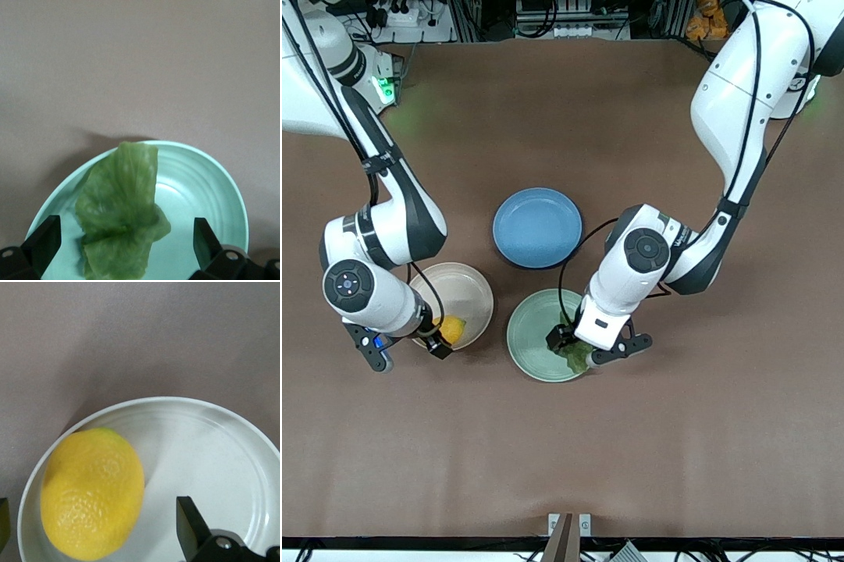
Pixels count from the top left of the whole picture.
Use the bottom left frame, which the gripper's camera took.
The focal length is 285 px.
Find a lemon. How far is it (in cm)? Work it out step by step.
Position in the image: (91, 494)
Endpoints: (76, 558), (108, 428)
Apparent size = sqrt((108 - 76)^2 + (558 - 428)^2) = 134 px
True size: about 8.0 cm
Distance = focal length * true size / apparent size = 285 * 8.0 / 134 = 17.0 cm
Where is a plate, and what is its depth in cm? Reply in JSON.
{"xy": [228, 463], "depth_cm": 21.5}
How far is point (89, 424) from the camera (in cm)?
20.4
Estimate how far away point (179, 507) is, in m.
0.141
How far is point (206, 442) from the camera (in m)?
0.213
